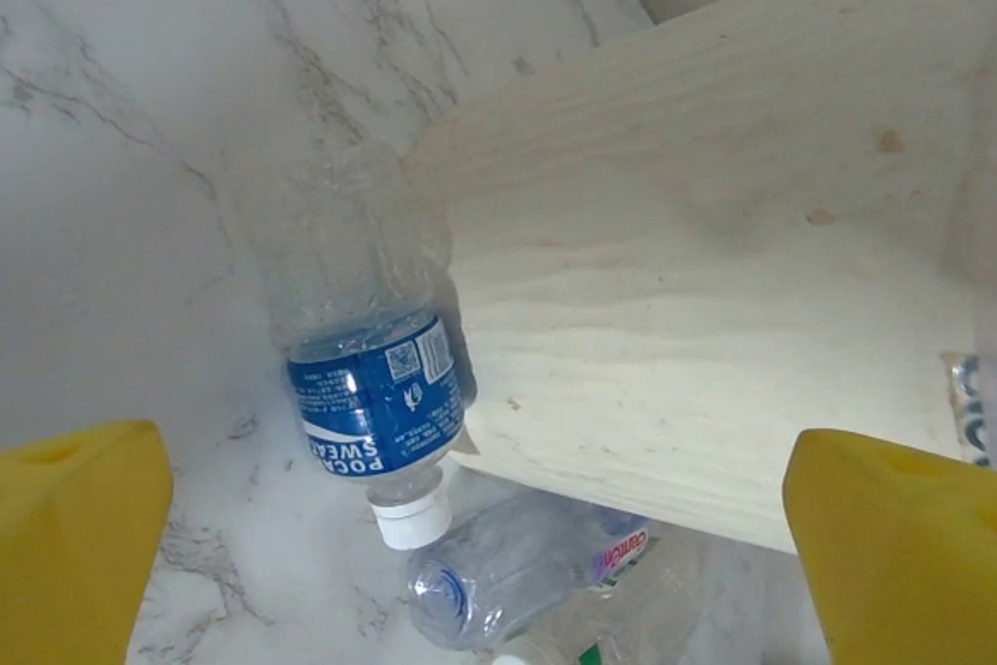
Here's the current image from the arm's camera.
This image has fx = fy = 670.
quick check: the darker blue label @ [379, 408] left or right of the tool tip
left
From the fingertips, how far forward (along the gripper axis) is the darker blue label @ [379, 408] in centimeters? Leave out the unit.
11.3
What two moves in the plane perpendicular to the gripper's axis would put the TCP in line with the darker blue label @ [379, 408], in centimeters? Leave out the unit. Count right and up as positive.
(-3.6, -9.5)
